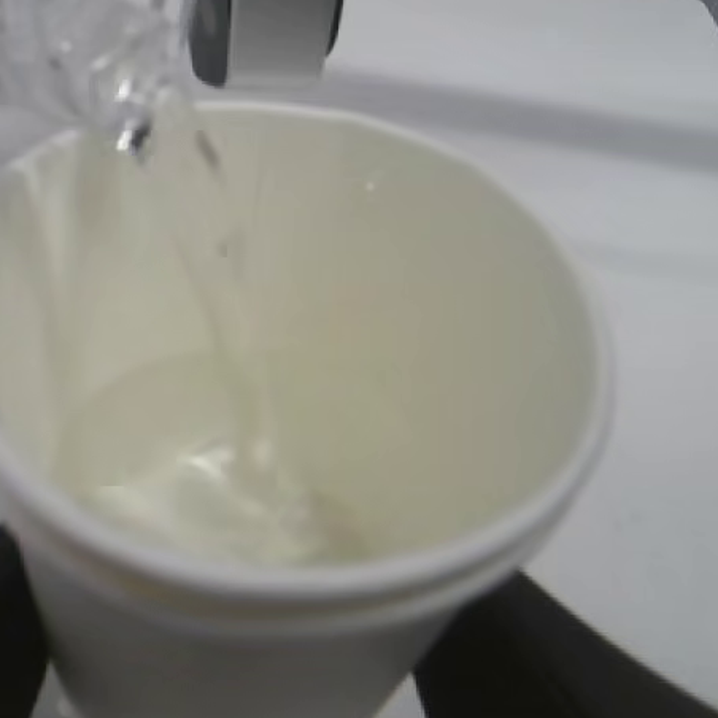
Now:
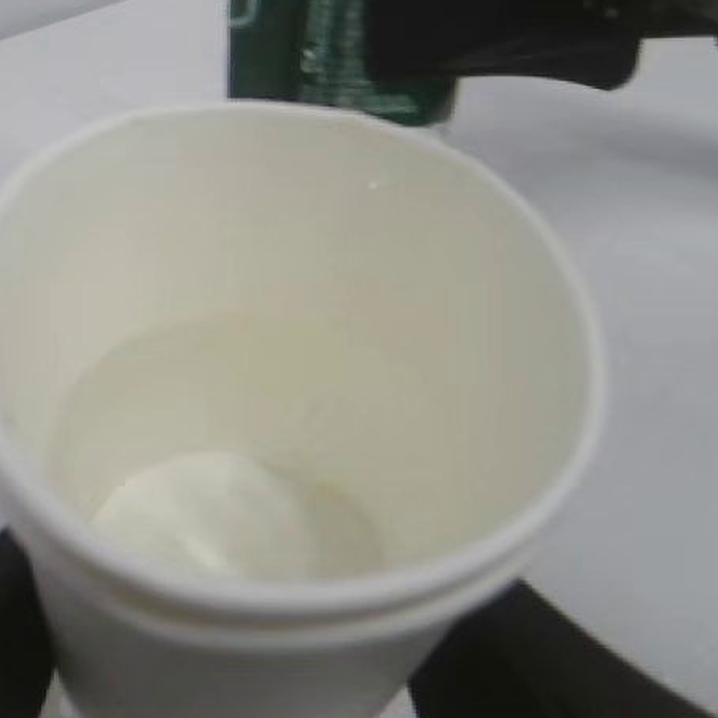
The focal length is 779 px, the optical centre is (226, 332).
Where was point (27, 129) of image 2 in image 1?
out of view
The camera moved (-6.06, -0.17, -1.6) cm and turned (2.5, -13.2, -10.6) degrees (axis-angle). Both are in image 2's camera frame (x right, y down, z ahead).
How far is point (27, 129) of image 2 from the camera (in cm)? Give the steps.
Match in image 1: out of view, so can't triangulate
Depth by eye ≈ 39.6 cm
